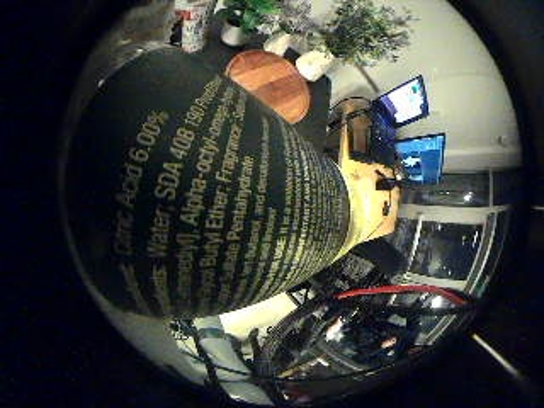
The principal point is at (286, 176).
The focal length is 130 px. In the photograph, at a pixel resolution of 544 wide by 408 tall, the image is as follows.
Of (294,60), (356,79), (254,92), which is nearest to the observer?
(254,92)

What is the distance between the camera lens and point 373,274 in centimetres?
77.1

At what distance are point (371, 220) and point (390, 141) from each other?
49.5cm

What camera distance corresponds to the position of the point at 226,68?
248 millimetres

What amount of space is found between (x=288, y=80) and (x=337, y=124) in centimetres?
28.1

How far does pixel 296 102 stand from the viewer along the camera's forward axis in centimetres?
35.7

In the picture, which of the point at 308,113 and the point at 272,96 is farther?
the point at 308,113

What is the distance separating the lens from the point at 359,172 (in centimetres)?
62.7

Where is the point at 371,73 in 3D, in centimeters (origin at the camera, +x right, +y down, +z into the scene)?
(40.0, -48.5, 45.3)

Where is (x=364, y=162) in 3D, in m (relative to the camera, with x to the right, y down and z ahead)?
(0.415, -0.054, 0.648)

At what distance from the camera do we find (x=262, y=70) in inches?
11.86

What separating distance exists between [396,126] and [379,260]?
2.831 feet

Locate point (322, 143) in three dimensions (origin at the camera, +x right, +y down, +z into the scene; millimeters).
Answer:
(117, -105, 456)

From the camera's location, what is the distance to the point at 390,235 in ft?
6.421

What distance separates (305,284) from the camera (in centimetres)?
105.1

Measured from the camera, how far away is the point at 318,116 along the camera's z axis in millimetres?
456

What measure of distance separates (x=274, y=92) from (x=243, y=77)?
0.311 ft

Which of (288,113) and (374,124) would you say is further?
(374,124)

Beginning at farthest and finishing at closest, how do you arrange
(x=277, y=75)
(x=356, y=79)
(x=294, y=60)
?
(x=356, y=79), (x=294, y=60), (x=277, y=75)

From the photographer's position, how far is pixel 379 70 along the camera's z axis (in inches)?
16.20

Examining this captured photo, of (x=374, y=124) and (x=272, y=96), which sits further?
(x=374, y=124)

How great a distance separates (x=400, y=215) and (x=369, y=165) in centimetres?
116.3

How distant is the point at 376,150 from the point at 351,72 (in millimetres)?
417
